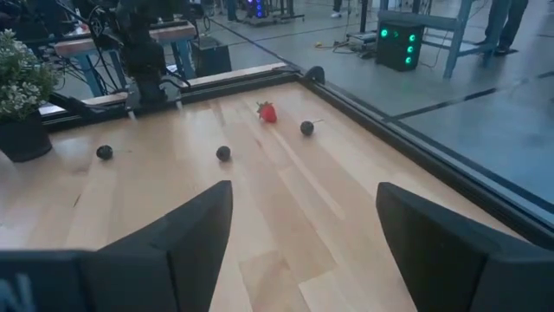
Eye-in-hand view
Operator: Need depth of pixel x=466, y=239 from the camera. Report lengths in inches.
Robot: ~2.6 inches
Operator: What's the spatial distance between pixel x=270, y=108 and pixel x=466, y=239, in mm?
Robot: ~503 millimeters
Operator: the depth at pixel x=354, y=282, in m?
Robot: ~0.263 meters
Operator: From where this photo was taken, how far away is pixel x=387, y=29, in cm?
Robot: ~331.9 centimeters
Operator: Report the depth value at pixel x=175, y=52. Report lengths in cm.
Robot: ~202.8 centimeters
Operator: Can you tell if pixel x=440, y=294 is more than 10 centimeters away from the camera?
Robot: no
